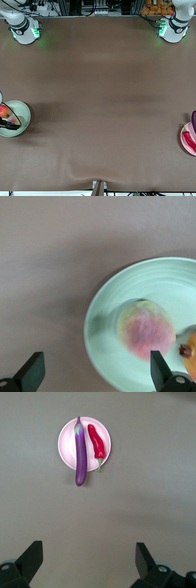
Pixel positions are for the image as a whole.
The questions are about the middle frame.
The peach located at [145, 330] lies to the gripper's right.
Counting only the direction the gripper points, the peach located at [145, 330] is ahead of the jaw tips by 50 mm.
